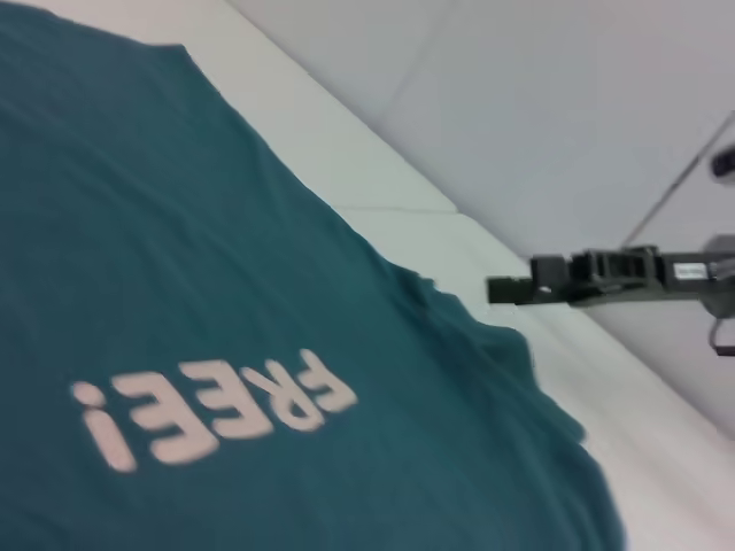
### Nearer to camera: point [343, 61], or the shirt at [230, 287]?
shirt at [230, 287]

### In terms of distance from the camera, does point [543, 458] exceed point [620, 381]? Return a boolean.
false

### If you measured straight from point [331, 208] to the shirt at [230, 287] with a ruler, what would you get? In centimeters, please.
21

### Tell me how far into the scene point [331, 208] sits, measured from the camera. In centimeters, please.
64

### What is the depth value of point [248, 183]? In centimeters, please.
59

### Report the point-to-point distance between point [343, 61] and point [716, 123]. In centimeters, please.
50

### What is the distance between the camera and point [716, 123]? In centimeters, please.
76

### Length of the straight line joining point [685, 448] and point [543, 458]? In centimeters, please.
26

